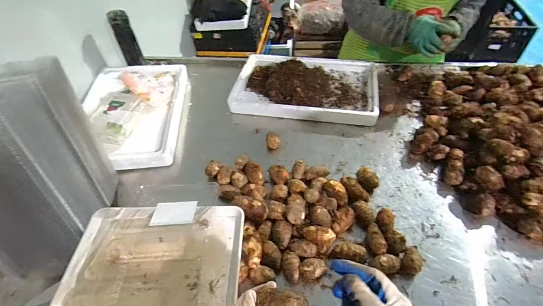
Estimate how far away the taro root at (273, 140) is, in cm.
83.9
